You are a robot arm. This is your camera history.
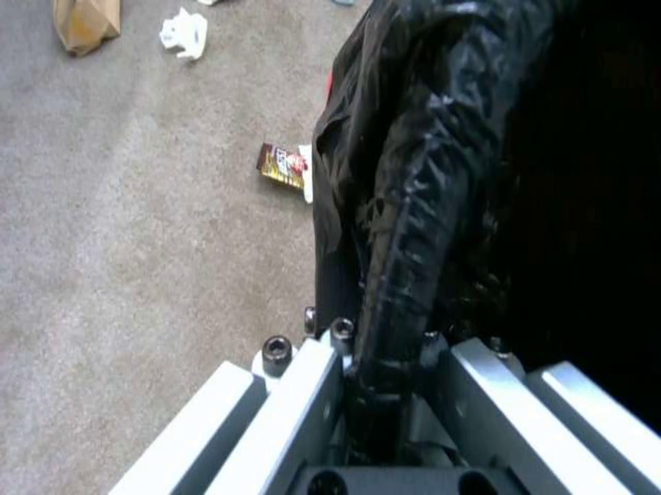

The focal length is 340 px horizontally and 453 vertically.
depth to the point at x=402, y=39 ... 78mm
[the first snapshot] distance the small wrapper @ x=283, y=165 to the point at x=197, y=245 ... 168mm
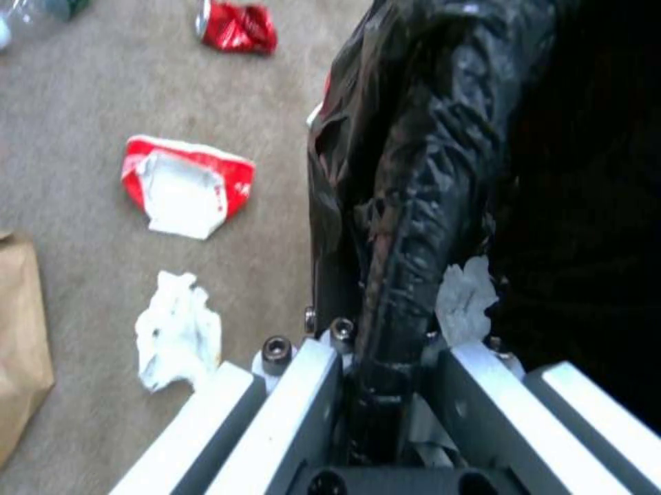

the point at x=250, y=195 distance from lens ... 476mm
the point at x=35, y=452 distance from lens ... 304mm
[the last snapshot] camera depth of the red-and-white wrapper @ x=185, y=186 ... 411mm
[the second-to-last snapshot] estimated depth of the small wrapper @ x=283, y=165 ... 558mm
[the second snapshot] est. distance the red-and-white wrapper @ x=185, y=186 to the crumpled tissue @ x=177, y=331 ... 132mm
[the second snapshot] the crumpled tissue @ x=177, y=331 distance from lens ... 370mm
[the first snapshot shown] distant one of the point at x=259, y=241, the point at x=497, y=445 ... the point at x=259, y=241
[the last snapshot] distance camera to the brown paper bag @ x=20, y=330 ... 311mm
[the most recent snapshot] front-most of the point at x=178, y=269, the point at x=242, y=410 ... the point at x=242, y=410
